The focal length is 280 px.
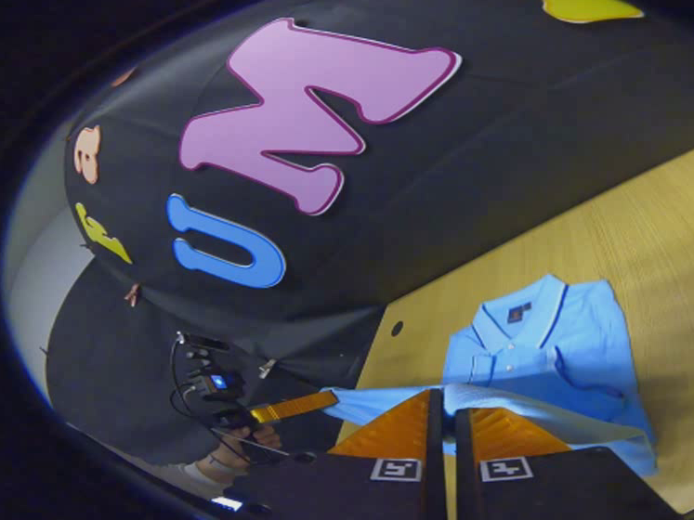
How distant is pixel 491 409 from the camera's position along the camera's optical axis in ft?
0.318

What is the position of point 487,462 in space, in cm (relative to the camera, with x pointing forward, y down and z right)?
(5.4, 6.8, 3.5)

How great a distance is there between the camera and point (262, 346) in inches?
30.58

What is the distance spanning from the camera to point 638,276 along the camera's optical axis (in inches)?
7.40

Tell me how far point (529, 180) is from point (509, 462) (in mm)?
417

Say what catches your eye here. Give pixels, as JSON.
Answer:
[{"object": "shirt", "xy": [544, 342]}]

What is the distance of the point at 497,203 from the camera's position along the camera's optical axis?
0.396 m

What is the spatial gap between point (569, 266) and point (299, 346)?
698mm

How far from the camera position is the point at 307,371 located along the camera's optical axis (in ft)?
2.605

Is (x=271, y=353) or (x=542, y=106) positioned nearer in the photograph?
(x=542, y=106)

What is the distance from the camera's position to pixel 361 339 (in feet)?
2.408

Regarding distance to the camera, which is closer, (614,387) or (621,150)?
(614,387)

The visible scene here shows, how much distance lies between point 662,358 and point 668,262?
0.138m

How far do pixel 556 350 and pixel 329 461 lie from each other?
0.314m

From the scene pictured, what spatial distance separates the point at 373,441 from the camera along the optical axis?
84 mm

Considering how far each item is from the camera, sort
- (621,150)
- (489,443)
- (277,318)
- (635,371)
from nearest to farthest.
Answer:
(489,443)
(635,371)
(621,150)
(277,318)

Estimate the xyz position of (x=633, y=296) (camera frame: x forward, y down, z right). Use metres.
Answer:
(0.184, 0.038, 0.309)

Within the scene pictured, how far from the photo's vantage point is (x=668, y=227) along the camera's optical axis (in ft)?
0.536
